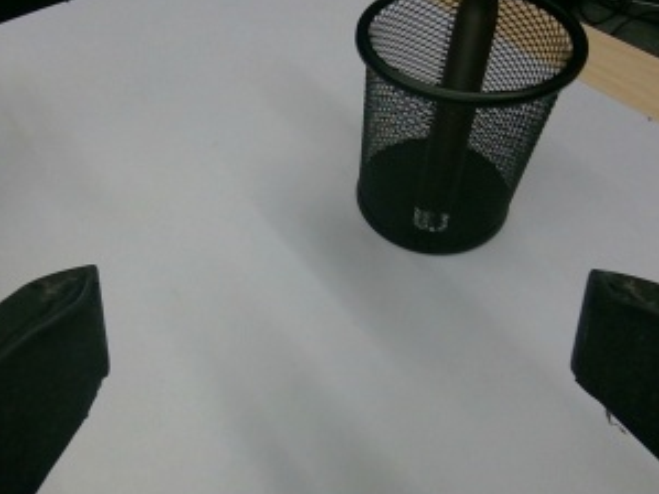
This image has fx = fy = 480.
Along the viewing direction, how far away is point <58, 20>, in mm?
402
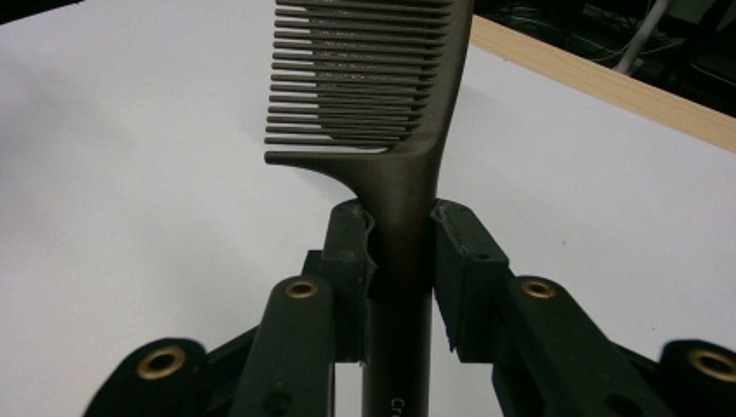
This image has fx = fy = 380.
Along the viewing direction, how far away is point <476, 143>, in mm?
290
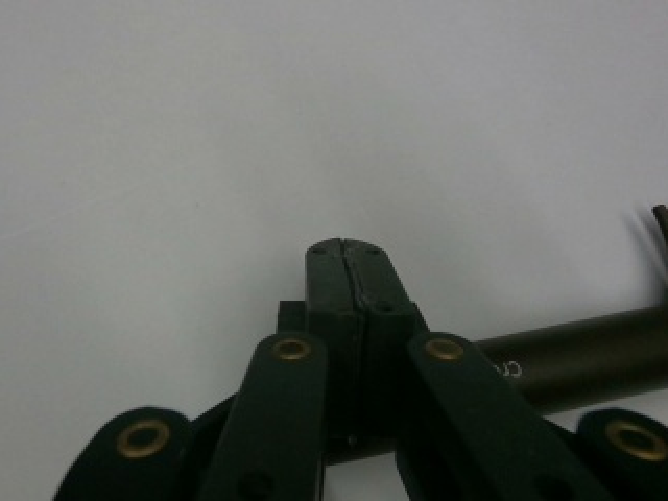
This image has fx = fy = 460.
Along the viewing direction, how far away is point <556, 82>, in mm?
152
